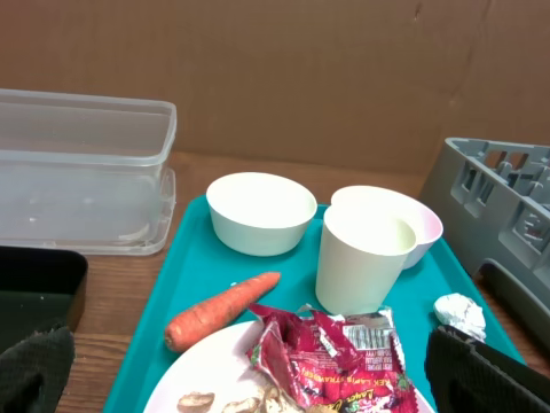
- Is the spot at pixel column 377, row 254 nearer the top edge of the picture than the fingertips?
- Yes.
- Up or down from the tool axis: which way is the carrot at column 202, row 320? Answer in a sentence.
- In the end effector's frame, the vertical direction toward the carrot at column 202, row 320 is down.
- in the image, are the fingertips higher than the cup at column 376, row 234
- No.
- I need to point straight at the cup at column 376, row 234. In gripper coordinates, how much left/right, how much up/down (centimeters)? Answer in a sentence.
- Aligning the claw with the cup at column 376, row 234 in the gripper frame takes 11.3 cm right and 9.6 cm down.
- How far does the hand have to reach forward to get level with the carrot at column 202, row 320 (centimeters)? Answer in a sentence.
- Ignoring sideways offset, the carrot at column 202, row 320 is ahead of the fingertips along the tool axis by 13.7 cm.
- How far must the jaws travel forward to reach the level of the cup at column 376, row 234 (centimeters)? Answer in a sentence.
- Along where the gripper points, the separation between its tips and the cup at column 376, row 234 is 21.8 cm.
